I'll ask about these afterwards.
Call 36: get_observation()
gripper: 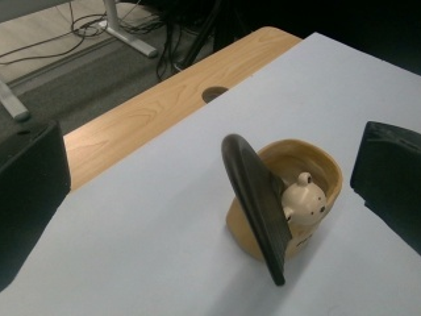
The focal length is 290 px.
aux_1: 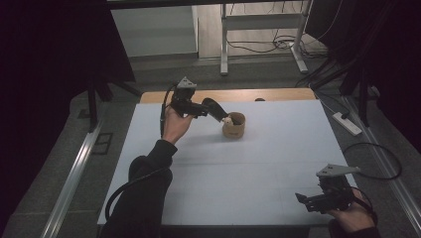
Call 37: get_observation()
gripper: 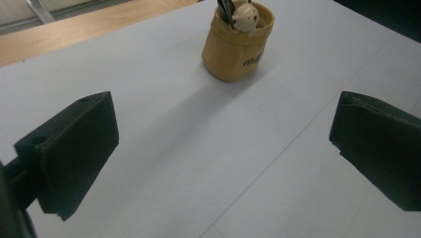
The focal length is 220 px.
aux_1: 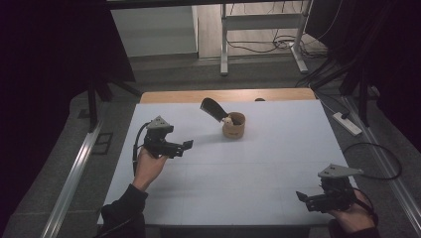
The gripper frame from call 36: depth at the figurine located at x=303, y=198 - 18.3cm
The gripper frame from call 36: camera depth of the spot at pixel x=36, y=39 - 164.7cm
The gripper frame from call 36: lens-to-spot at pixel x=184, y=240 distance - 26.3cm
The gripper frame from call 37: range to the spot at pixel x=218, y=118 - 26.1cm
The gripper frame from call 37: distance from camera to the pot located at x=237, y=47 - 25.2cm
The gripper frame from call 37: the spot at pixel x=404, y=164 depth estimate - 6.0cm
